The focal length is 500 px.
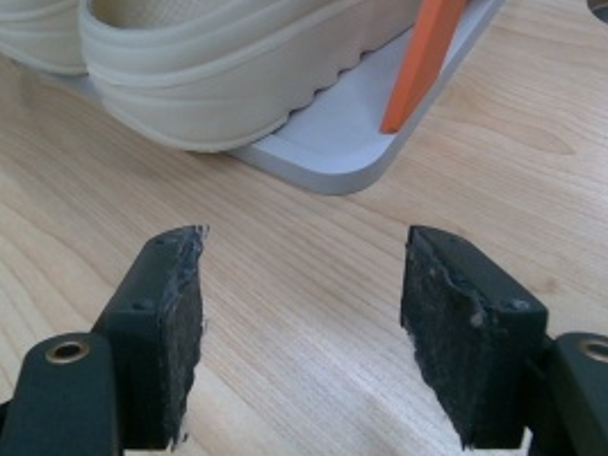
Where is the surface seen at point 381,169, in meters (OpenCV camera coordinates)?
(0.030, -0.023, 0.198)

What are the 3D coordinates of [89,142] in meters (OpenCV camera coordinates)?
(-0.102, -0.041, 0.230)

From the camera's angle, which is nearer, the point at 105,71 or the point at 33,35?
the point at 105,71

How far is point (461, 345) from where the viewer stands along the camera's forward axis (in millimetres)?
81

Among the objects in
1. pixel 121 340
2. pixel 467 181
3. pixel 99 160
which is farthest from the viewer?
pixel 99 160

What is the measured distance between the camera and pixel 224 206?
0.655 feet

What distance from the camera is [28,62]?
230 millimetres

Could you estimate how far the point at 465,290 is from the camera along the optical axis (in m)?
0.080

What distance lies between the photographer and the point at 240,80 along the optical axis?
0.176 metres

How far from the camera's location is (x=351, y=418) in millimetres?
149

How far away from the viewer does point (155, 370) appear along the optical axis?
71mm

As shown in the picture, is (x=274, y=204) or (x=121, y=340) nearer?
(x=121, y=340)

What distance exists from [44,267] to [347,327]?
0.401ft

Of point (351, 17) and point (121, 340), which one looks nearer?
point (121, 340)

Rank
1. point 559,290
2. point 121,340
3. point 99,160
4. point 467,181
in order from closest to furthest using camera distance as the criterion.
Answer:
point 121,340
point 559,290
point 467,181
point 99,160

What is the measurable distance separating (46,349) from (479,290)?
64 mm

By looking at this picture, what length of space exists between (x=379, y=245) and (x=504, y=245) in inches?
1.68

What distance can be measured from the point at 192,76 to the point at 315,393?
11.3cm

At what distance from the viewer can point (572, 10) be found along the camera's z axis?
0.249 m

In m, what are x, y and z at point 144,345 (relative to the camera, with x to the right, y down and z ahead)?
(-0.023, 0.017, 0.070)

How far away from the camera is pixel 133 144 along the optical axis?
226 millimetres

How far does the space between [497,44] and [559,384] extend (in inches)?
8.23

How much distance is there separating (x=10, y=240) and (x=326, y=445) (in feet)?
0.506
